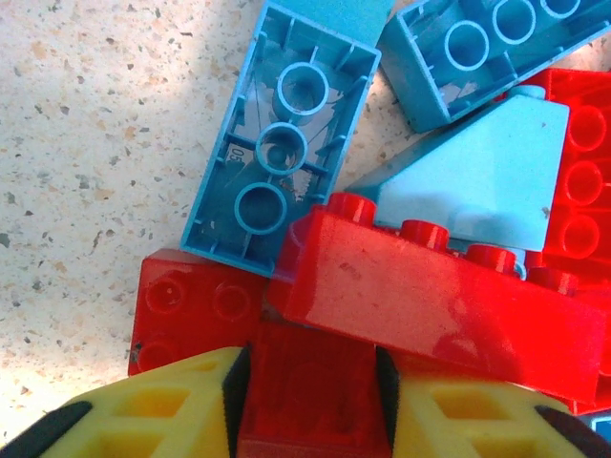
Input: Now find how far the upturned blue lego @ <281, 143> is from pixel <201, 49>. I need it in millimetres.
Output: 39 millimetres.
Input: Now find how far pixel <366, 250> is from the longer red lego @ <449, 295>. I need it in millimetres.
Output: 18 millimetres.
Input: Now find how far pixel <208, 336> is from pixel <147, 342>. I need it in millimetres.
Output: 15 millimetres.
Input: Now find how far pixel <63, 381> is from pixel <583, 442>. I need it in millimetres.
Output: 126 millimetres.
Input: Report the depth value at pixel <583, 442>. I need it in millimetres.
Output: 52 millimetres.
